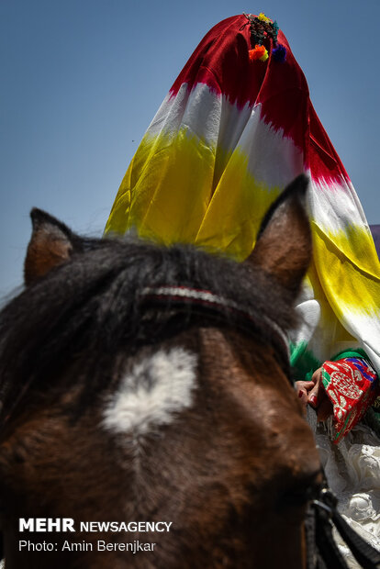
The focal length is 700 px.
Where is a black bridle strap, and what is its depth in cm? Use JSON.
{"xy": [219, 313], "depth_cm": 101.8}
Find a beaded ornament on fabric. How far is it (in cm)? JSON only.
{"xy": [262, 35], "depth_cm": 183.3}
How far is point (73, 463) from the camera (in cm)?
92.3
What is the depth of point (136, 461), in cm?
91.3
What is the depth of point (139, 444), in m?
0.920
